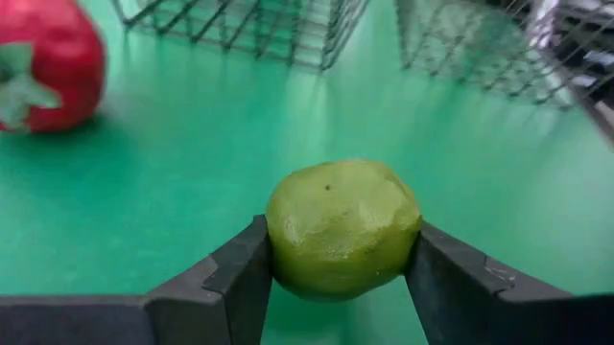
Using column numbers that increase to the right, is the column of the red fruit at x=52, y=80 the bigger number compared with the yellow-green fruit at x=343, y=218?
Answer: no
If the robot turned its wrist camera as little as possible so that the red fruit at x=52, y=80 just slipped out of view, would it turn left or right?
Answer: right
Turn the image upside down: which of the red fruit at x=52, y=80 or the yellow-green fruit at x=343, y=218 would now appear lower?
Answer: the red fruit
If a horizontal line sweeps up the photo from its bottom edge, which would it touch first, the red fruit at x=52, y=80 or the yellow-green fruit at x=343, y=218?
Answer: the yellow-green fruit
